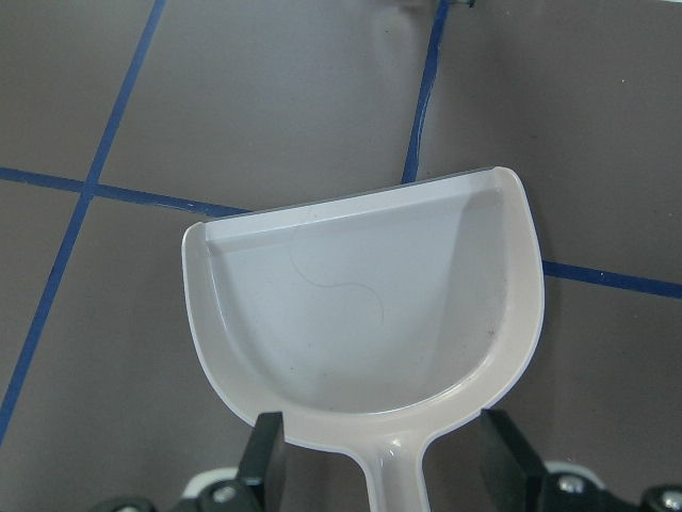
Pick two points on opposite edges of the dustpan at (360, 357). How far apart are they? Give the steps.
True size ≈ 20.2 cm
Opposite edges: (212, 385), (540, 324)
Size in pixels = √((540 − 212)² + (385 − 324)²) = 334 px
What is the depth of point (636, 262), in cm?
33.6
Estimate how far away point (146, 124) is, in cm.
40.3
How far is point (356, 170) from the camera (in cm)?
37.4
